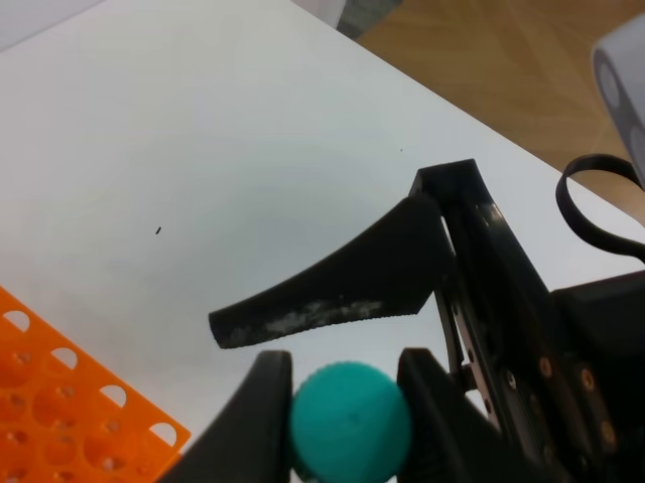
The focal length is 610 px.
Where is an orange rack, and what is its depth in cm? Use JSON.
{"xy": [59, 412], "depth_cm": 33.2}
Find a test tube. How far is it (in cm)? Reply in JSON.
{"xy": [351, 423], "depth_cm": 9.5}
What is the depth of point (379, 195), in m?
0.50
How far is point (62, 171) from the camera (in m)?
0.46
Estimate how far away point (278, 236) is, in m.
0.46
